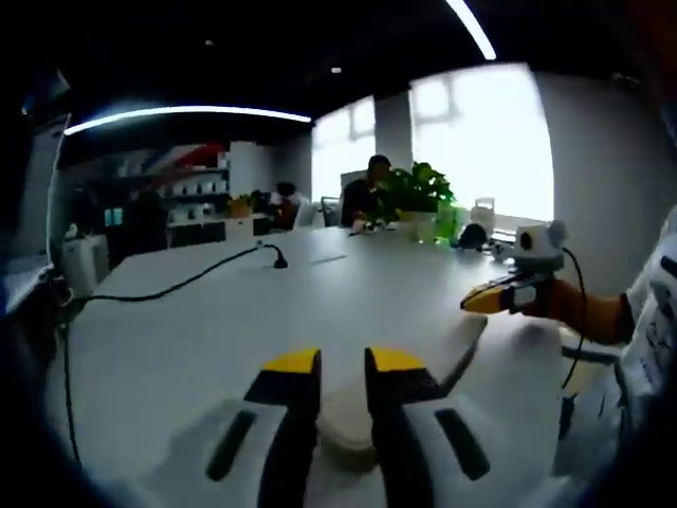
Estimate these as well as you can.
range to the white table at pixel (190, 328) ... 24 centimetres
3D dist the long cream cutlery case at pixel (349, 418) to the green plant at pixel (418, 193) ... 96 centimetres
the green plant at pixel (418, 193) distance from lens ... 95 centimetres
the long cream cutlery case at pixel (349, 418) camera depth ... 14 centimetres
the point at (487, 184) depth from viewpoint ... 200 centimetres
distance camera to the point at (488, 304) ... 21 centimetres
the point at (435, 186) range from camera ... 91 centimetres
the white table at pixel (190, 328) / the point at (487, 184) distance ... 264 centimetres
